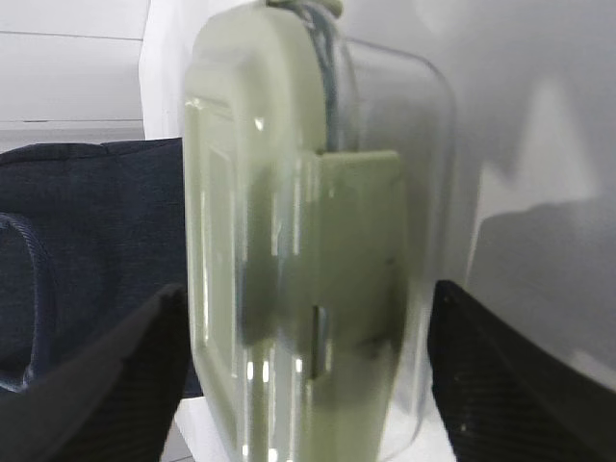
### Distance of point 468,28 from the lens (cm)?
That's 12.1 centimetres.

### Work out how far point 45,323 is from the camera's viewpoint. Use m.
The camera is 0.306 metres from point 45,323.

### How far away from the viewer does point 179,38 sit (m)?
Approximately 0.463 metres.

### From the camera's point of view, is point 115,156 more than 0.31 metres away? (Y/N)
Y.

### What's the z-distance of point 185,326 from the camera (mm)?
The depth is 117 millimetres.

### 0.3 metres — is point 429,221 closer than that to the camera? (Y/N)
Y.

